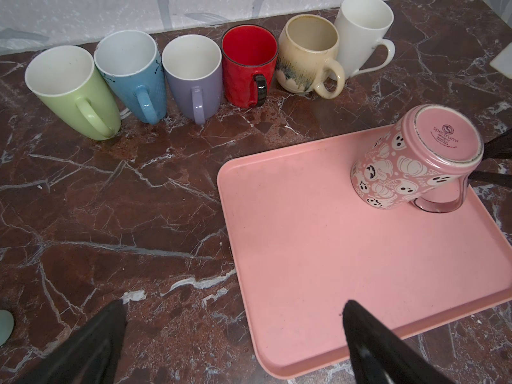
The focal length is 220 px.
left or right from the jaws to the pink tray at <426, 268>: right
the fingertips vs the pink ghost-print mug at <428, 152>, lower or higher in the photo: lower
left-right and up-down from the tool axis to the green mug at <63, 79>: left 245 mm, then up 83 mm
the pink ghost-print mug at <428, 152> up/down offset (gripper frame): up 21 mm
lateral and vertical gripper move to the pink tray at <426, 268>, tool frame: right 262 mm, then down 135 mm
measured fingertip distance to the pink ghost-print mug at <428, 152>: 249 mm
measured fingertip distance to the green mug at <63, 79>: 379 mm
